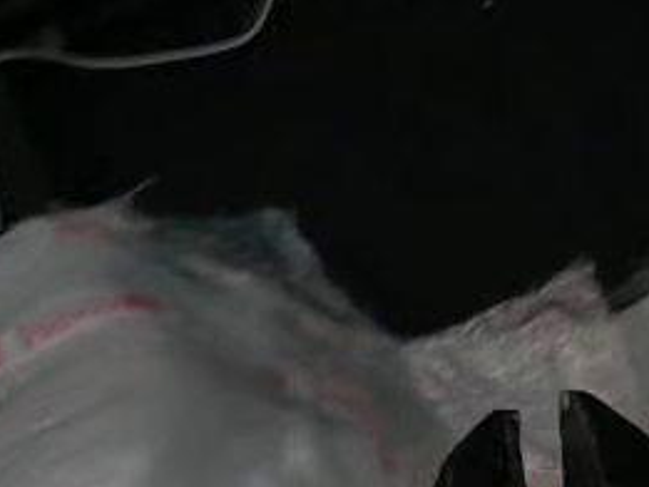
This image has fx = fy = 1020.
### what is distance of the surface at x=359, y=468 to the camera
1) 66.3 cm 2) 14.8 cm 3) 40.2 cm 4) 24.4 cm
1

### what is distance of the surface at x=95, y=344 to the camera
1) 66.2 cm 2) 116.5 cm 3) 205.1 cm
1

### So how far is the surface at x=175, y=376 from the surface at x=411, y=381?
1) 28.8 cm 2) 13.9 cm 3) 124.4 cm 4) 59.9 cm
1

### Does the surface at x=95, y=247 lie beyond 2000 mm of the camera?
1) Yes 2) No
2

